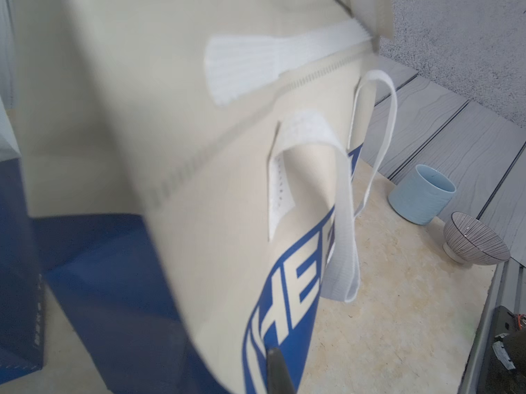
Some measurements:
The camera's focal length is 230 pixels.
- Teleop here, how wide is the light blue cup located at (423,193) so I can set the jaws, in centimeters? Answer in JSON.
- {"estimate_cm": 12}
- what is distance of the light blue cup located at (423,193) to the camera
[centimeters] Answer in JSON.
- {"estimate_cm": 47}
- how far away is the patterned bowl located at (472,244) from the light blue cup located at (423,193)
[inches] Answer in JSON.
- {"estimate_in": 5}
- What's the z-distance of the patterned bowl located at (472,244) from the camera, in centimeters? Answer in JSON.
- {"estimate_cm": 42}
